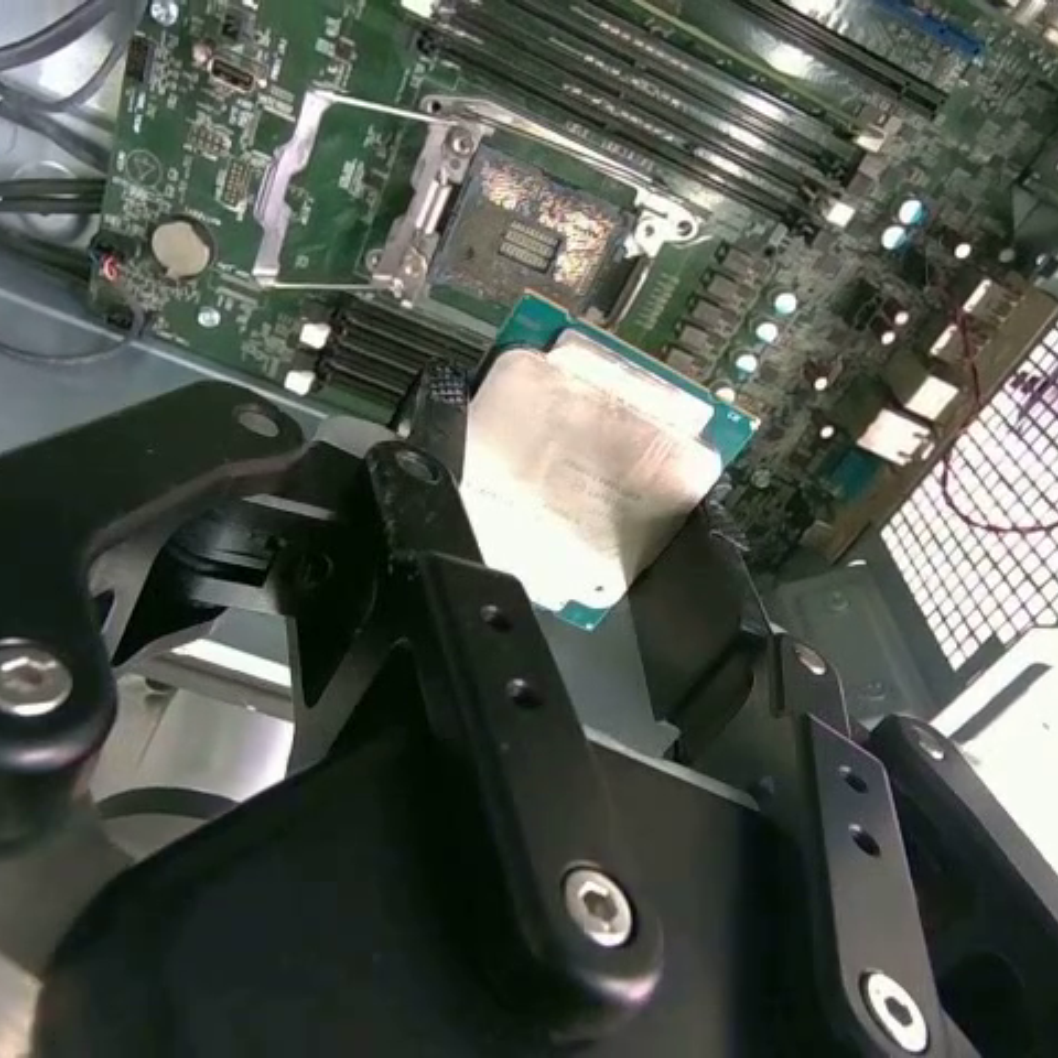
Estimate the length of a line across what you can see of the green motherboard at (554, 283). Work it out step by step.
True size ≈ 33.2 cm
Opposite edges: (93, 283), (1021, 283)
Size in pixels = 1021 - 93 = 928 px
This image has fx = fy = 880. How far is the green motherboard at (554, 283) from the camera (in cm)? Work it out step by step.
Depth = focal length · true size / size in pixels = 880 · 33.2 / 928 = 31.5 cm
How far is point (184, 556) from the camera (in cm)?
10.2
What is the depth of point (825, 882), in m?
0.074
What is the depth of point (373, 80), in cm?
28.0
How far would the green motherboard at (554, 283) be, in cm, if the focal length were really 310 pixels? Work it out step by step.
Depth = focal length · true size / size in pixels = 310 · 33.2 / 928 = 11.1 cm
